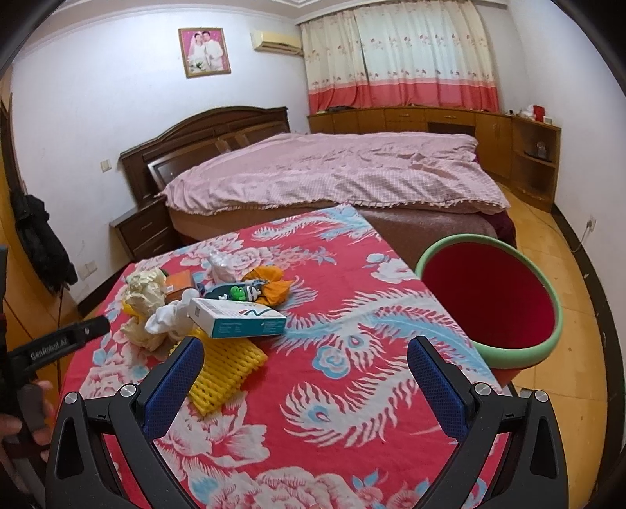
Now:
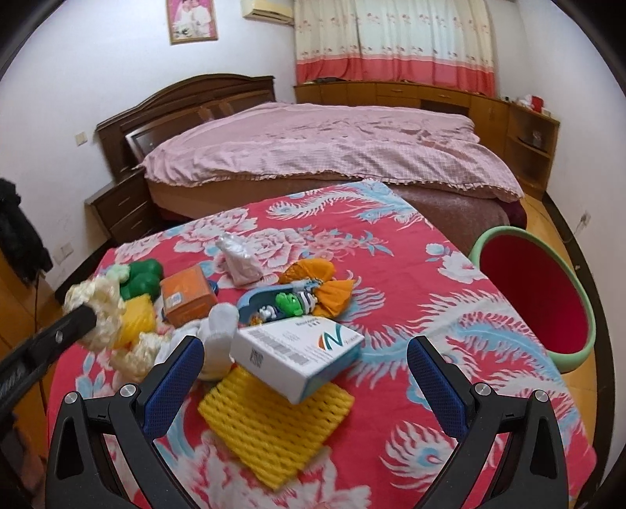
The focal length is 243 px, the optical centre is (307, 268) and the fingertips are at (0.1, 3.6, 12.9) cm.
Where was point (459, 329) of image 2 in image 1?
[374, 318]
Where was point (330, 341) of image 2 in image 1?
[251, 312]
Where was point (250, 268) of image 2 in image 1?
[226, 274]
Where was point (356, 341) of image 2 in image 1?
[274, 317]
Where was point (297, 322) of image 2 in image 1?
[237, 302]
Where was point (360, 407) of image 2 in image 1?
[275, 366]
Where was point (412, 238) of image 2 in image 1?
[358, 250]
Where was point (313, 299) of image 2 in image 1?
[255, 291]
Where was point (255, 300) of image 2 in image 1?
[217, 290]
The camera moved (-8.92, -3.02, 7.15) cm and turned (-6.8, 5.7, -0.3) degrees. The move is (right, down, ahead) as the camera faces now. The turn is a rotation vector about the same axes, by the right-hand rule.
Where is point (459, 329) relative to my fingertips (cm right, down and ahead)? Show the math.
Same point in image 1: (374, 318)
Lens distortion: too large to triangulate
Depth by eye ~ 17.7 cm
Right of the camera ~ 13.3 cm
Down from the camera ~ 5.3 cm
Offset = (right, down, depth) - fingertips = (13.3, 5.3, 17.7) - (0.1, 3.6, 12.9) = (13.2, 1.7, 4.8) cm
Between the fingers? no
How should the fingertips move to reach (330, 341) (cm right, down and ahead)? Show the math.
Same point in image 1: (251, 312)
Lens distortion: small
Corrected for the turn = (251, 312) rotated by (6.8, -5.7, 0.3) degrees = (226, 283)
Parallax in x = 226 - 330 = -104 px
Pixels from centre = 226 - 307 = -81 px
Depth = (focal length * move right - pixels from centre * move ahead) / parallax = (243 * (-8.92) - (-81) * 7.15) / (-104) = (-2167.56 - (-579.15)) / (-104) = -1588.41 / (-104) = 15.3 cm
Right of the camera ~ 1.5 cm
Down from the camera ~ 4.8 cm
Offset = (right, down, depth) - fingertips = (1.5, 4.8, 15.3) - (0.1, 3.6, 12.9) = (1.4, 1.2, 2.4) cm
Between the fingers? no
